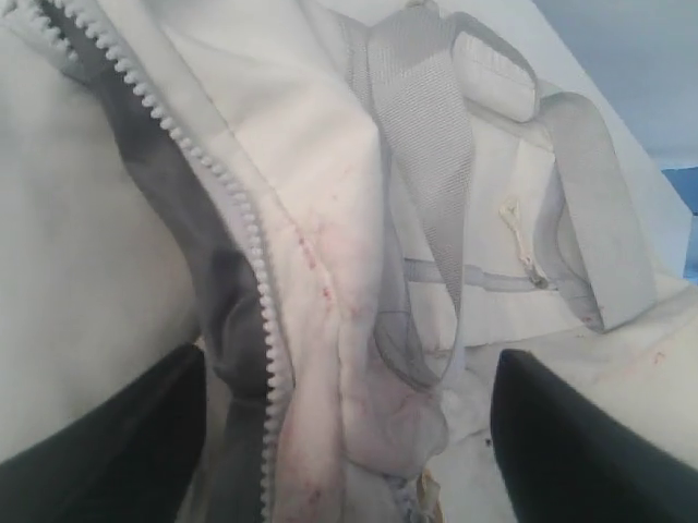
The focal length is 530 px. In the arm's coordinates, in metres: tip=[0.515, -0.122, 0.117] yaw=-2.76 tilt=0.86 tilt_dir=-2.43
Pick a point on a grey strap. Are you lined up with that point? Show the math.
Grey strap: pixel (597, 195)
Going straight down, the gripper lands at: (255, 346)
Offset right in the image ≈ 0.300 m
Offset up in the image ≈ 0.035 m
Image right, in the arm's axes = (cos(yaw), sin(yaw)) = (cos(-2.76), sin(-2.76)) = (-0.928, -0.372)
Image up, in the arm's axes = (-sin(yaw), cos(yaw)) = (0.372, -0.928)
Move = offset right × image right + offset up × image up = 0.300 × (-0.928, -0.372) + 0.035 × (0.372, -0.928) = (-0.265, -0.144) m
Goal = tip + move = (0.515, -0.122) + (-0.265, -0.144) = (0.250, -0.266) m
Length of the move = √((-0.265)² + (-0.144)²) = 0.302 m
Lined up (within 0.02 m)? 0.302 ≥ 0.02, so no
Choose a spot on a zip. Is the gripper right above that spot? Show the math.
Zip: pixel (105, 38)
Going straight down, the gripper lands at: (255, 346)
Offset right in the image ≈ -0.021 m
Offset up in the image ≈ 0.081 m
Image right, in the arm's axes = (cos(yaw), sin(yaw)) = (cos(-2.76), sin(-2.76)) = (-0.928, -0.372)
Image up, in the arm's axes = (-sin(yaw), cos(yaw)) = (0.372, -0.928)
Move = offset right × image right + offset up × image up = -0.021 × (-0.928, -0.372) + 0.081 × (0.372, -0.928) = (0.050, -0.067) m
Goal = tip + move = (0.515, -0.122) + (0.050, -0.067) = (0.565, -0.189) m
Length of the move = √(0.050² + (-0.067)²) = 0.084 m
Lined up (within 0.02 m)? 0.084 ≥ 0.02, so no
